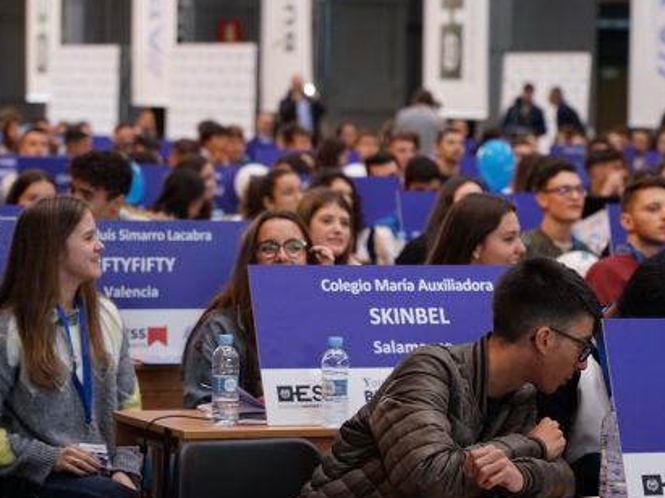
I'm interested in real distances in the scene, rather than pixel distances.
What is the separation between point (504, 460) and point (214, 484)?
0.99m

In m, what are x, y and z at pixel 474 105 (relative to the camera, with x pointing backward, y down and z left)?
(-25.25, -1.73, -1.72)

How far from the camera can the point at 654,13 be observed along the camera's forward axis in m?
22.4

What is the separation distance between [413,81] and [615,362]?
42660 millimetres

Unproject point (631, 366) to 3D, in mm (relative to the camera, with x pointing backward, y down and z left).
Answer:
(-5218, 293, -746)

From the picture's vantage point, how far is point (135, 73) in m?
31.1

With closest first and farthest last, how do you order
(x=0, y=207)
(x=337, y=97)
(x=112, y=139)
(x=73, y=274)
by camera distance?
(x=73, y=274) → (x=0, y=207) → (x=112, y=139) → (x=337, y=97)

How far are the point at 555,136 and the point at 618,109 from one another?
17950mm

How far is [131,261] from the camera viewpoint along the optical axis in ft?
30.2

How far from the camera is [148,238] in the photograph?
30.4ft

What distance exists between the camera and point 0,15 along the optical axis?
161 ft

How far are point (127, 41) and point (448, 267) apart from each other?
37720mm

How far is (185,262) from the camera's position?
933 cm

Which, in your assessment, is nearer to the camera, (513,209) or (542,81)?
(513,209)

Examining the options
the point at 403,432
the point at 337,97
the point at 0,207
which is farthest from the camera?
the point at 337,97

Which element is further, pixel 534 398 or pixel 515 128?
pixel 515 128

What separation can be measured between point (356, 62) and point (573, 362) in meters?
29.6

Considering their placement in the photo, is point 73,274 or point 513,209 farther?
point 513,209

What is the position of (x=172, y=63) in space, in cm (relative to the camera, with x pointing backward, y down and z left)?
(-3019, -267, 231)

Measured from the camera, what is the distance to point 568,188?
10.3 m

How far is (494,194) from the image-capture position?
8536 millimetres

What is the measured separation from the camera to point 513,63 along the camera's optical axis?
28431 mm

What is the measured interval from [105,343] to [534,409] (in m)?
1.92
